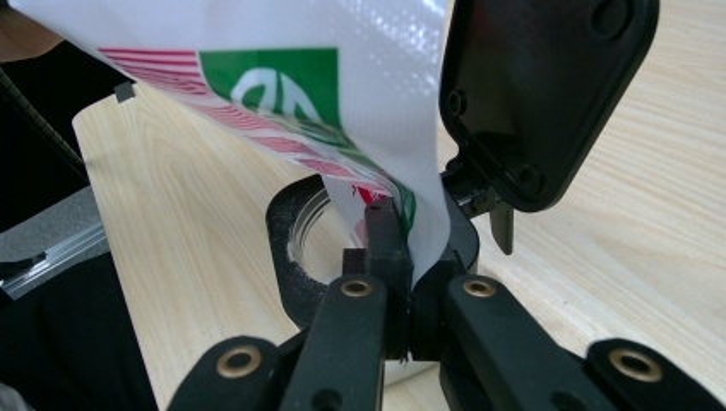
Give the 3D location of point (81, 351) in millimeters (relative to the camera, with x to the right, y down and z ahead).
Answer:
(-237, 124, 311)

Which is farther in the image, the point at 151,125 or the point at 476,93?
the point at 151,125

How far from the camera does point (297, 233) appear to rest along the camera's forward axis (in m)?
0.154

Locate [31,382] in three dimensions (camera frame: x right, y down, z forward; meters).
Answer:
(-0.265, 0.143, 0.297)

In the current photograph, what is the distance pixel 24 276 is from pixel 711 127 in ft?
5.330

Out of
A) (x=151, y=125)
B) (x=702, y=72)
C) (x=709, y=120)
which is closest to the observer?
(x=709, y=120)

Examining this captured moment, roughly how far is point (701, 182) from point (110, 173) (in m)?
0.460

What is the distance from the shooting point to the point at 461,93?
0.146m

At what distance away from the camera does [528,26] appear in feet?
0.344

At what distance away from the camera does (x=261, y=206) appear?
0.282 metres

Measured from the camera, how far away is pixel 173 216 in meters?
0.294

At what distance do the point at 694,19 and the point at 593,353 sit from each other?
1.374 ft

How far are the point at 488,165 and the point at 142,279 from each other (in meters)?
0.242

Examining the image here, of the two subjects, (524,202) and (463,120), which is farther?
(463,120)

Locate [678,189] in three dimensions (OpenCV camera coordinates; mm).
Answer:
(190, -9, 221)

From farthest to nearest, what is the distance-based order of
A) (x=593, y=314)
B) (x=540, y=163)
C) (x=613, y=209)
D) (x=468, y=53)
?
(x=613, y=209)
(x=593, y=314)
(x=468, y=53)
(x=540, y=163)

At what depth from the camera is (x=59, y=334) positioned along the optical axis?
12.46 inches

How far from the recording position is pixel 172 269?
25.8 centimetres

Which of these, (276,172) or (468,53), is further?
(276,172)

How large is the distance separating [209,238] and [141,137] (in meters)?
0.185

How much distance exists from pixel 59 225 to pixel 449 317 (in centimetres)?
165.8

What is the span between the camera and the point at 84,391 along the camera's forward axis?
11.91 inches

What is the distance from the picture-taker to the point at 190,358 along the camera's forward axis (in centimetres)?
21.1
